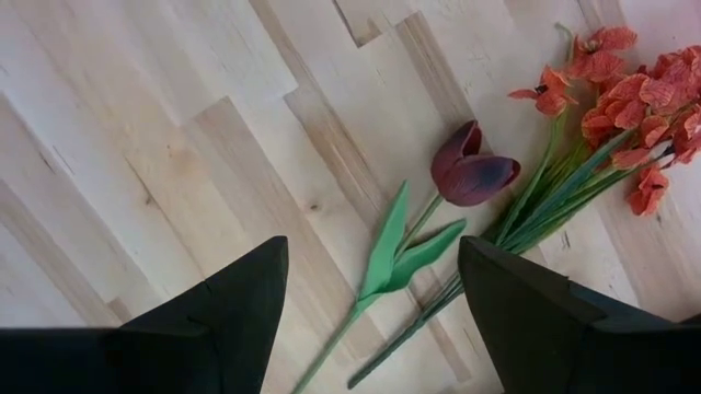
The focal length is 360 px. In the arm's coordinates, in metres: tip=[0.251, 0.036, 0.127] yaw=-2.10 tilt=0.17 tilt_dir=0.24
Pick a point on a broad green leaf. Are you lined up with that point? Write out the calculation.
Broad green leaf: pixel (380, 262)
Where the gripper would land: (387, 173)
Gap right in the picture ≈ -0.003 m
Gap up in the picture ≈ -0.058 m
Picture right, in the arm's axes = (cos(yaw), sin(yaw)) = (cos(-2.10), sin(-2.10)) = (-0.505, -0.863)
Picture up, in the arm's axes = (-sin(yaw), cos(yaw)) = (0.863, -0.505)
Move = gap right × picture right + gap up × picture up = -0.003 × (-0.505, -0.863) + (-0.058) × (0.863, -0.505) = (-0.049, 0.032) m
New position = tip + move = (0.251, 0.036) + (-0.049, 0.032) = (0.202, 0.068) m
Distance to move = √((-0.049)² + 0.032²) = 0.059 m
Lined up (within 0.02 m)? 0.059 ≥ 0.02, so no
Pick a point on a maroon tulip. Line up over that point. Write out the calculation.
Maroon tulip: pixel (471, 175)
Where the gripper would land: (387, 173)
Gap right in the picture ≈ 0.049 m
Gap up in the picture ≈ 0.005 m
Picture right, in the arm's axes = (cos(yaw), sin(yaw)) = (cos(-2.10), sin(-2.10)) = (-0.505, -0.863)
Picture up, in the arm's axes = (-sin(yaw), cos(yaw)) = (0.863, -0.505)
Move = gap right × picture right + gap up × picture up = 0.049 × (-0.505, -0.863) + 0.005 × (0.863, -0.505) = (-0.020, -0.045) m
New position = tip + move = (0.251, 0.036) + (-0.020, -0.045) = (0.231, -0.009) m
Distance to move = √((-0.020)² + (-0.045)²) = 0.049 m
Already lined up (within 0.02 m)? 0.049 ≥ 0.02, so no
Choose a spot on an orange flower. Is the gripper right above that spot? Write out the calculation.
Orange flower: pixel (597, 64)
Where the gripper would land: (387, 173)
Gap right in the picture ≈ 0.115 m
Gap up in the picture ≈ 0.069 m
Picture right, in the arm's axes = (cos(yaw), sin(yaw)) = (cos(-2.10), sin(-2.10)) = (-0.505, -0.863)
Picture up, in the arm's axes = (-sin(yaw), cos(yaw)) = (0.863, -0.505)
Move = gap right × picture right + gap up × picture up = 0.115 × (-0.505, -0.863) + 0.069 × (0.863, -0.505) = (0.001, -0.134) m
New position = tip + move = (0.251, 0.036) + (0.001, -0.134) = (0.252, -0.098) m
Distance to move = √(0.001² + (-0.134)²) = 0.134 m
Lined up (within 0.02 m)? 0.134 ≥ 0.02, so no
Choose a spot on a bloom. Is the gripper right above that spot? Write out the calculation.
Bloom: pixel (643, 200)
Where the gripper would land: (387, 173)
Gap right in the picture ≈ 0.165 m
Gap up in the picture ≈ -0.013 m
Picture right, in the arm's axes = (cos(yaw), sin(yaw)) = (cos(-2.10), sin(-2.10)) = (-0.505, -0.863)
Picture up, in the arm's axes = (-sin(yaw), cos(yaw)) = (0.863, -0.505)
Move = gap right × picture right + gap up × picture up = 0.165 × (-0.505, -0.863) + (-0.013) × (0.863, -0.505) = (-0.095, -0.136) m
New position = tip + move = (0.251, 0.036) + (-0.095, -0.136) = (0.156, -0.100) m
Distance to move = √((-0.095)² + (-0.136)²) = 0.166 m
Lined up (within 0.02 m)? 0.166 ≥ 0.02, so no
